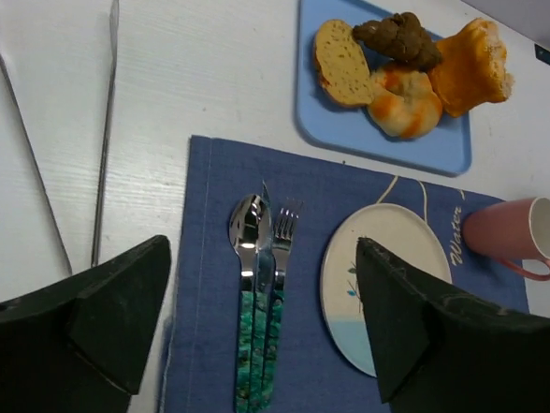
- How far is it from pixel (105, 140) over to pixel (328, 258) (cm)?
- Estimated: 26.2 cm.
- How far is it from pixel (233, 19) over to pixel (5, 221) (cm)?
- Estimated: 30.9 cm.
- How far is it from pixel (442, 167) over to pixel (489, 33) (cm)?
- Estimated: 18.0 cm.
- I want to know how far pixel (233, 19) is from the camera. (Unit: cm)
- Around 41.6 cm.
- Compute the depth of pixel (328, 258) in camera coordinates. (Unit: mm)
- It's about 419 mm away.
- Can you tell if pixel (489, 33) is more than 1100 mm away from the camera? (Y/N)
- N.
